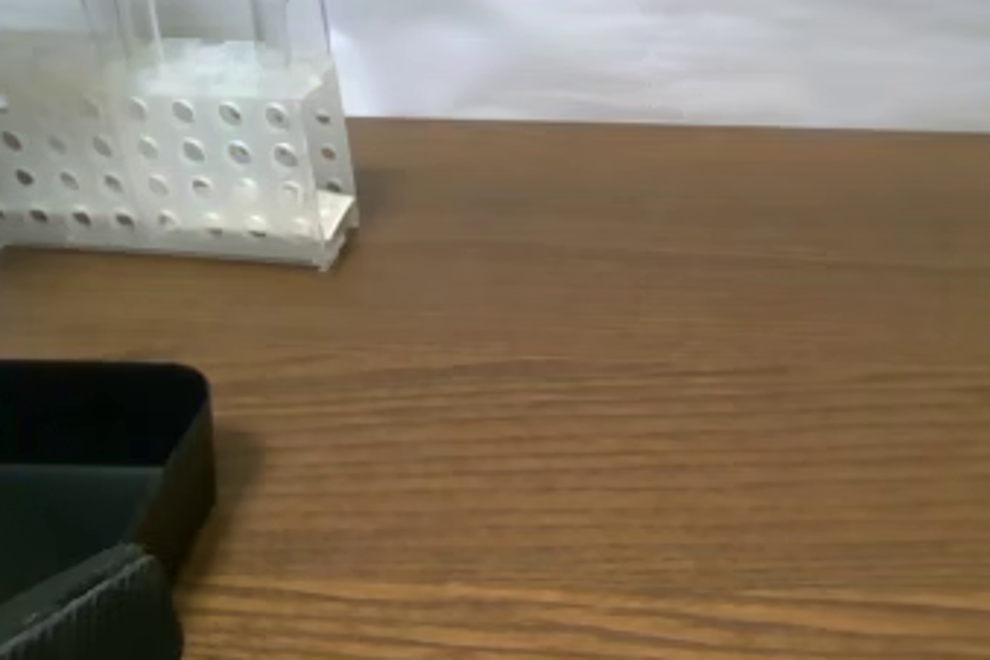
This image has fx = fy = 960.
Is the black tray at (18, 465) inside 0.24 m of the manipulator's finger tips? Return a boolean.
False
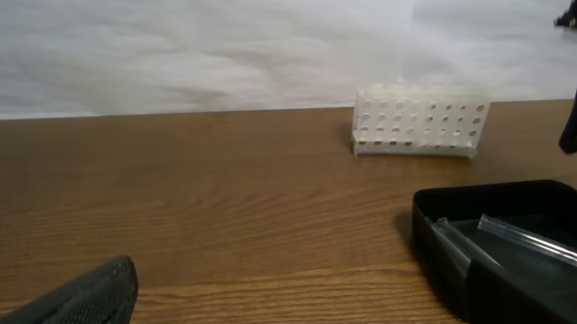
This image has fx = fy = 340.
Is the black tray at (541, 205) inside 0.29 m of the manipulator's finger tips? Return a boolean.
False
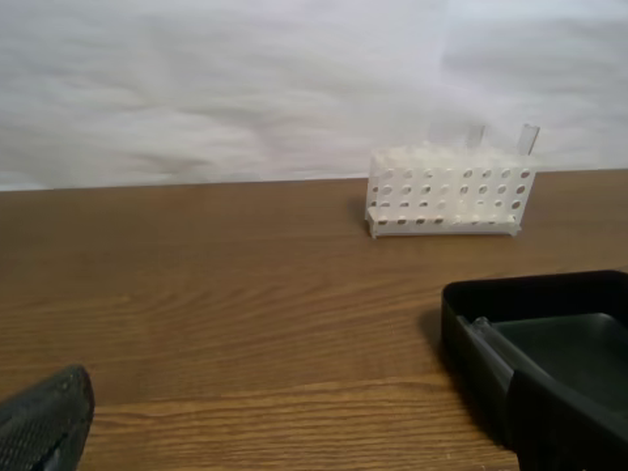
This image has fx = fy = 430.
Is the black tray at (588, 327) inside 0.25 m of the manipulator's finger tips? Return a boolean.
False
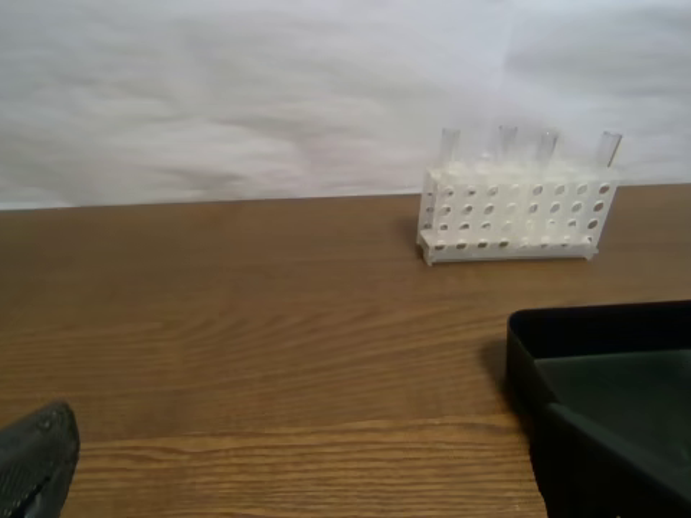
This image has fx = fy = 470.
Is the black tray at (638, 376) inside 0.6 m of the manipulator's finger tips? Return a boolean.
True
